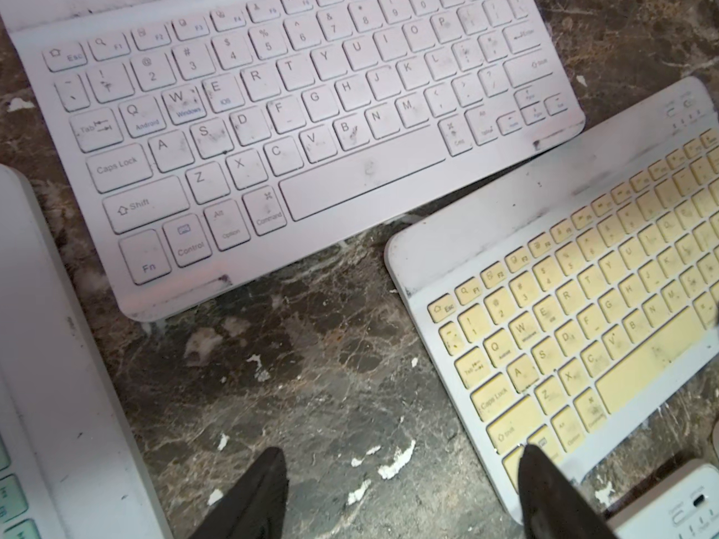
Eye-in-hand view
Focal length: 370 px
- Depth reading at the surface at [672, 408]?
- approximately 203 mm
- How far is the surface at [67, 453] from me, looking through this camera?
- approximately 156 mm
- camera to the surface at [78, 191] distance pls
- approximately 166 mm
- Camera-to-surface at [463, 289] range?
- approximately 189 mm
- Estimate the true distance between the surface at [78, 191] and the surface at [672, 408].
- approximately 319 mm
